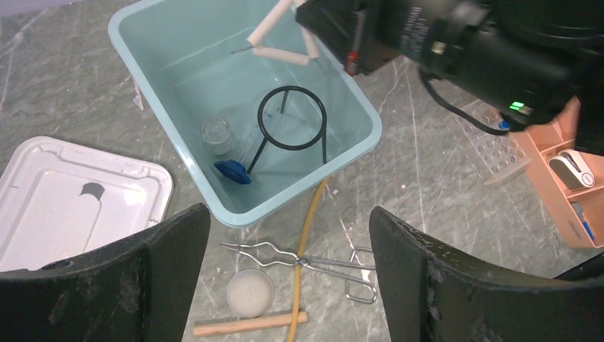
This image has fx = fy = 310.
Which way should the wrist camera pan, left or right, to bring the lid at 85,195 to the middle of the image?
Answer: left
If the image gets a direction arrow showing which way the lid must move to reach the gripper, does it point left or right?
Answer: right
If a plan requires the blue cap at 231,169 to be left of the gripper in the camera view, is that requirement met?
Answer: yes
